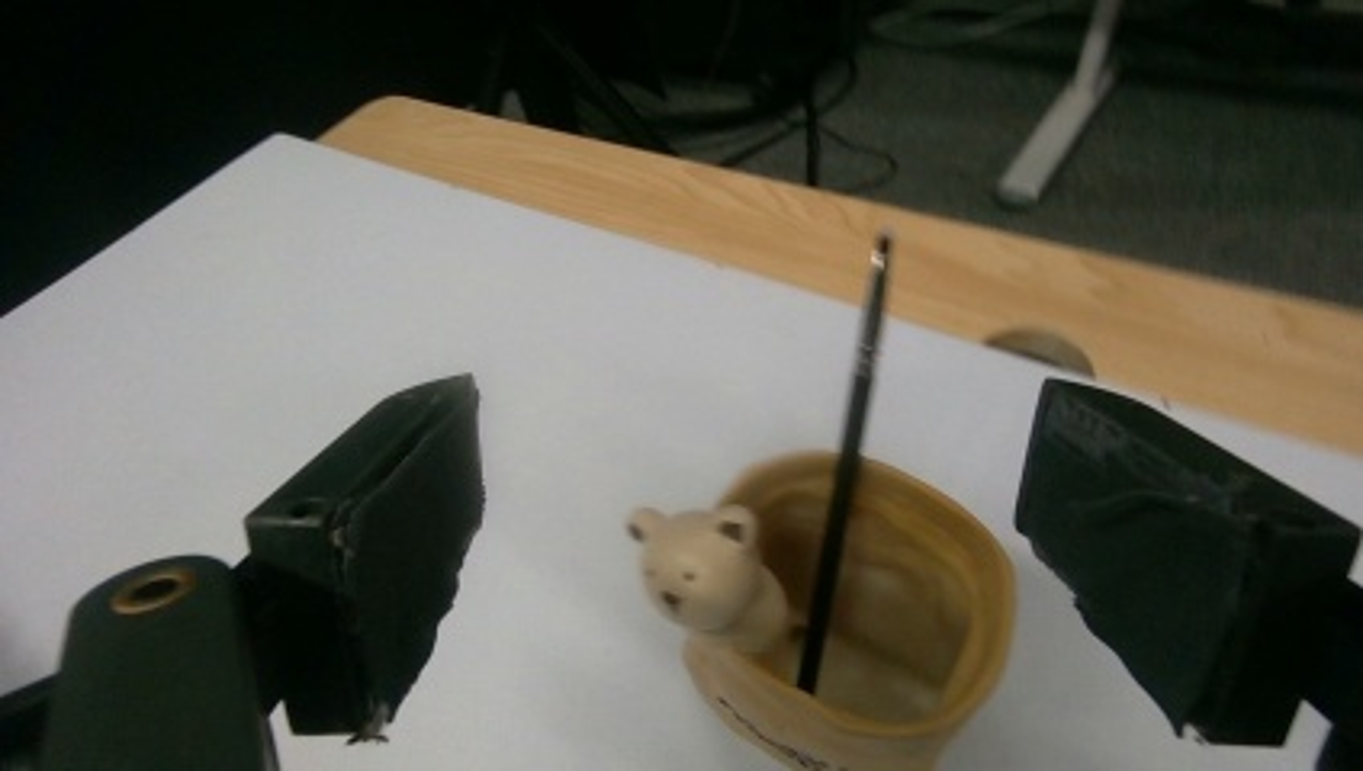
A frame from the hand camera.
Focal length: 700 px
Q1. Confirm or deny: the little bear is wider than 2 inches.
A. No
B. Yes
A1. A

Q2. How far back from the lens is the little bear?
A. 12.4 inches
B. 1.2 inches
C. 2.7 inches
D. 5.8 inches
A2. D

